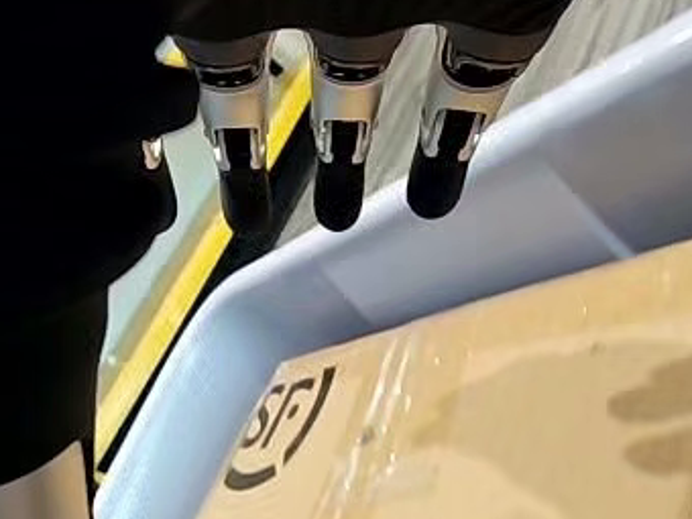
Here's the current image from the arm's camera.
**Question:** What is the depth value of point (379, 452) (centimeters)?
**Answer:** I'd say 20.9 cm.

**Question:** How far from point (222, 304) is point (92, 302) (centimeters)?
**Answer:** Close to 27.3 cm.

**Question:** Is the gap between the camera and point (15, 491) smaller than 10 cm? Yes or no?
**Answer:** yes

